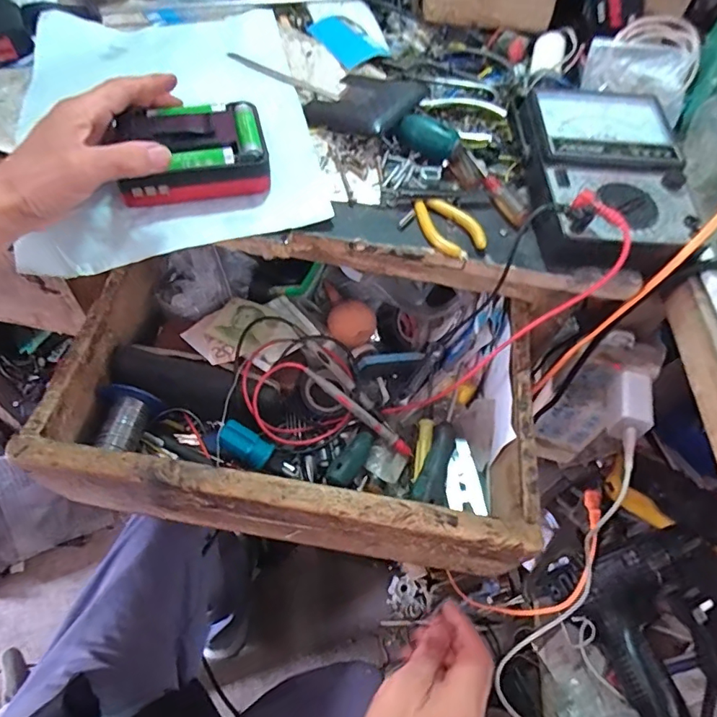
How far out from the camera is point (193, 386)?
449 mm

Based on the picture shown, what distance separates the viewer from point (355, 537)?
0.397 meters

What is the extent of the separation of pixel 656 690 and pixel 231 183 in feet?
2.089

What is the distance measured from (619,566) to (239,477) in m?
0.469

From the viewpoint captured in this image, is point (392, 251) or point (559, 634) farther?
point (559, 634)

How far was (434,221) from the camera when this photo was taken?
1.322 ft

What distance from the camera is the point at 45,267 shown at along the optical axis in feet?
1.209

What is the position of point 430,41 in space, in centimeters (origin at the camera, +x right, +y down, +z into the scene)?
(7.7, -34.5, 52.6)

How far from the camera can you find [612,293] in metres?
0.396

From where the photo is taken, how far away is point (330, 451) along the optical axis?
464mm

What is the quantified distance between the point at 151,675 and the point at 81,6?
69.7cm

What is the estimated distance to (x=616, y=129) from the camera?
409 millimetres

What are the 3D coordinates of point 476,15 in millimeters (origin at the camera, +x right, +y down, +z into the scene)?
(129, -378, 535)

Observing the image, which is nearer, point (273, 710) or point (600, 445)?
point (273, 710)

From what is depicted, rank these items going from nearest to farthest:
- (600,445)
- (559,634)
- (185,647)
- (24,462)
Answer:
1. (24,462)
2. (185,647)
3. (559,634)
4. (600,445)

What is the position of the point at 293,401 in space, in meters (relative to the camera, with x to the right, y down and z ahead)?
(-0.067, 0.043, 0.494)

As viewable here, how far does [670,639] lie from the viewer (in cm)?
59.5

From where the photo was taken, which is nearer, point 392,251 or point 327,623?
point 392,251

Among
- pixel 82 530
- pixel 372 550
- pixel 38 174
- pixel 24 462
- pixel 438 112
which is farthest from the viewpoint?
pixel 82 530

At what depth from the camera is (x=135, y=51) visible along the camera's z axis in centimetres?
49.6

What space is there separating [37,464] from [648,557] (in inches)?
24.80

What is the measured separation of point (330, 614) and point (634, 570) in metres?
0.610

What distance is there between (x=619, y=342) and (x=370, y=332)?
0.790 ft
